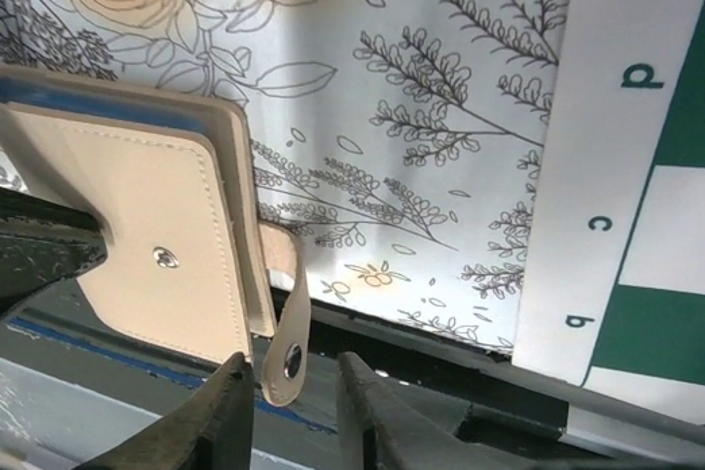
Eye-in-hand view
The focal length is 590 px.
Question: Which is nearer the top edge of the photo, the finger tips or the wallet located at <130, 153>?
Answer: the wallet located at <130, 153>

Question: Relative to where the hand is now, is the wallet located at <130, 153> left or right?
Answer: left

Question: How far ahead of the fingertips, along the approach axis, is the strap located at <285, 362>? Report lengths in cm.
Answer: 0.6

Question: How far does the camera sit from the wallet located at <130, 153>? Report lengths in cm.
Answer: 15.1

